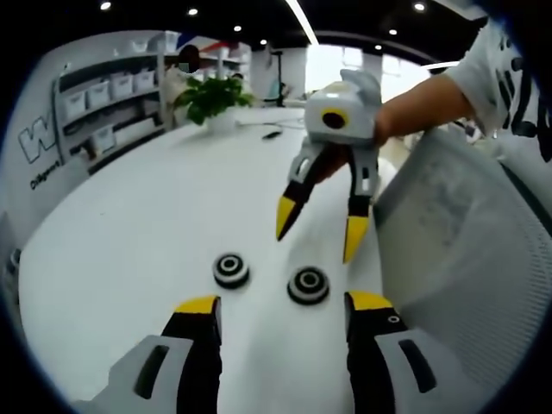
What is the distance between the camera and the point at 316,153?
0.21 meters

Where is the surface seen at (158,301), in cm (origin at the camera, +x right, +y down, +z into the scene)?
(-14.7, 10.8, 16.5)

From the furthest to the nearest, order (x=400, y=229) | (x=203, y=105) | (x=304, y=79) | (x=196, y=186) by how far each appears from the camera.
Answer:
(x=304, y=79) > (x=203, y=105) > (x=196, y=186) > (x=400, y=229)

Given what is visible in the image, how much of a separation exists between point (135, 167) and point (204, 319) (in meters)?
0.72

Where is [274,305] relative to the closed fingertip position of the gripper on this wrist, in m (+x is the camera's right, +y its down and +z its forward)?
(-0.009, 0.041, 0.060)

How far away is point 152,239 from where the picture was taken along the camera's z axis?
0.810 ft

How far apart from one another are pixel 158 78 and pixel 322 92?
2.55 m

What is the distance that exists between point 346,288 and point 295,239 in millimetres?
98

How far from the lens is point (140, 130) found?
1730 mm

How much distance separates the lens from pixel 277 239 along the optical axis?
209 millimetres

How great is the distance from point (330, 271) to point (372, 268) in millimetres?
57

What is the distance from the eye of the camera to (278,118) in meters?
1.07

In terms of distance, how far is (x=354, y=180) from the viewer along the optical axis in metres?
0.18

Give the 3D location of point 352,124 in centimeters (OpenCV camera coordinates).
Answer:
(7.0, -8.5, 15.5)

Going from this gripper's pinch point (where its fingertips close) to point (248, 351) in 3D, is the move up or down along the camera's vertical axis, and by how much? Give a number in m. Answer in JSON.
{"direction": "down", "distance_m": 0.073}

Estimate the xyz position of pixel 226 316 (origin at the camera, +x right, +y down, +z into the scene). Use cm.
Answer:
(-5.6, 10.9, 16.3)

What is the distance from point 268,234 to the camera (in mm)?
262

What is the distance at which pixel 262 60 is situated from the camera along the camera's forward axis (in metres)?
3.62

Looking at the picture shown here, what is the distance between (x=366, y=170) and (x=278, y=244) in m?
0.15

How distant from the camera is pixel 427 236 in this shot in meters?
0.19

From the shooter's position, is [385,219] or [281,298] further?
[385,219]

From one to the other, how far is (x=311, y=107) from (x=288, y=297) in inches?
7.78

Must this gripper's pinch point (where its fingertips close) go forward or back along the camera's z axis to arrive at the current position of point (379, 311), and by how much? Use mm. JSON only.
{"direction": "back", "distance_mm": 40}

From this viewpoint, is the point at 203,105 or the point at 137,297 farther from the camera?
the point at 203,105

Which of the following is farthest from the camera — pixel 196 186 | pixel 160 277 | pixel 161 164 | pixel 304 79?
pixel 304 79

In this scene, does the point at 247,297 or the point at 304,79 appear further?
the point at 304,79

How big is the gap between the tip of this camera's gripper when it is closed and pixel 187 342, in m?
0.07
